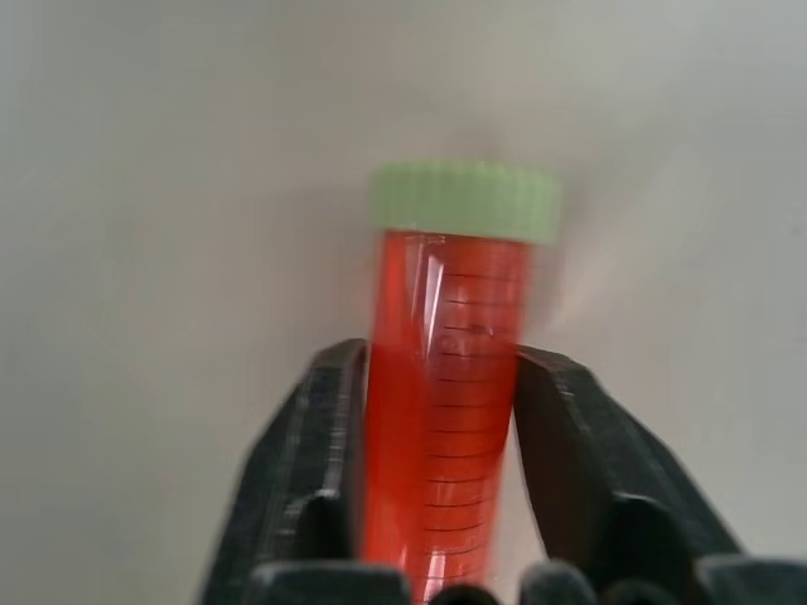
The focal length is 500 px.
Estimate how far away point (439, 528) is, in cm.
9.3
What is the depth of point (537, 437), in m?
0.08
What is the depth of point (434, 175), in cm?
8.2
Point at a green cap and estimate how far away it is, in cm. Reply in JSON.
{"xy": [460, 198], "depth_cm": 8.2}
